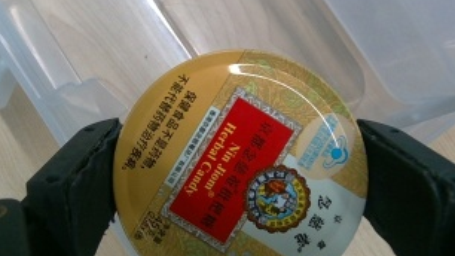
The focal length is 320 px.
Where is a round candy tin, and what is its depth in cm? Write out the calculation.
Pixel: (241, 173)
Endpoints: (115, 172), (366, 172)
Apparent size = 366 − 115 = 251 px
Physical size ≈ 6.5 cm
Distance from the camera = focal length × physical size / apparent size = 320 × 6.5 / 251 = 8.3 cm
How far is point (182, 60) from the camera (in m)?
0.230
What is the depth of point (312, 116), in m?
0.081
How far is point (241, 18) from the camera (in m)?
0.238
